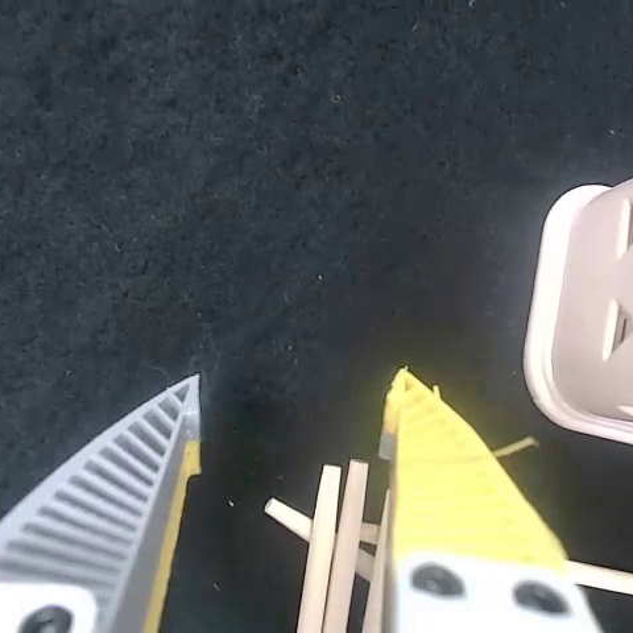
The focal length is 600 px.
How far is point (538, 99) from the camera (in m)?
0.18
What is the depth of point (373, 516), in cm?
15.1
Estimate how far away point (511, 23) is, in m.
0.18
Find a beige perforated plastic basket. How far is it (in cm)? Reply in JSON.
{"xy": [616, 355], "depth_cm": 13.2}
